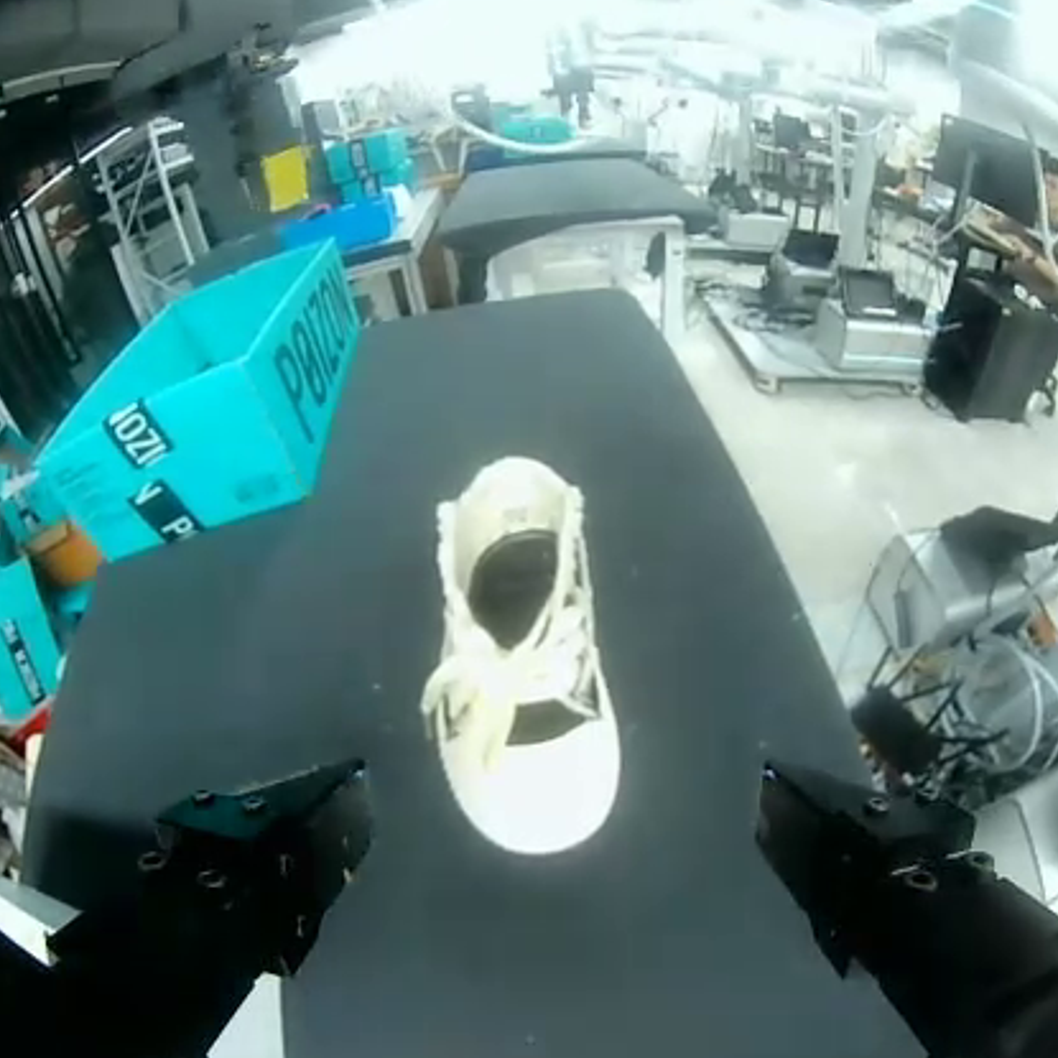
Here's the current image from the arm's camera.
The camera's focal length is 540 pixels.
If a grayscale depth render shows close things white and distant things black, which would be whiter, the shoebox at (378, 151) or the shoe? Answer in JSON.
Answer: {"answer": "the shoe"}
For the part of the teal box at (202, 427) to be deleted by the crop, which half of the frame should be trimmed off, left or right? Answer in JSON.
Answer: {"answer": "left"}
